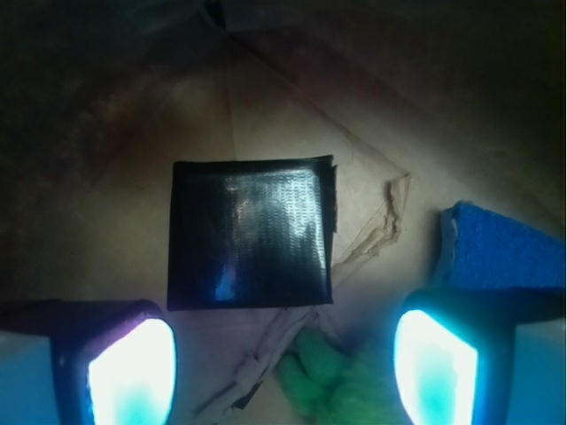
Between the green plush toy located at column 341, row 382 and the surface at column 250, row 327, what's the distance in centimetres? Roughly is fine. 3
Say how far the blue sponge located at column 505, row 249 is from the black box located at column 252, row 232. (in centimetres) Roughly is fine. 8
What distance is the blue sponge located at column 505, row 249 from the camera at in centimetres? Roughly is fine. 8
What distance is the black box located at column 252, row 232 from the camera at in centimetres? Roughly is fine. 8
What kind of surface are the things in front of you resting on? A brownish, creased, paper-like surface
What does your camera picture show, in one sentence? It shows a glossy black square, a fuzzy green item and a blue block on a dim brown surface, with my brightly lit gripper fingers at the lower corners.
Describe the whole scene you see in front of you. A shiny black square object lies on a dim, brownish, creased surface with torn edges. A fuzzy green item is near the bottom and a blue, sponge-like block is at the right. My two gripper fingers glow brightly at the lower left and right.
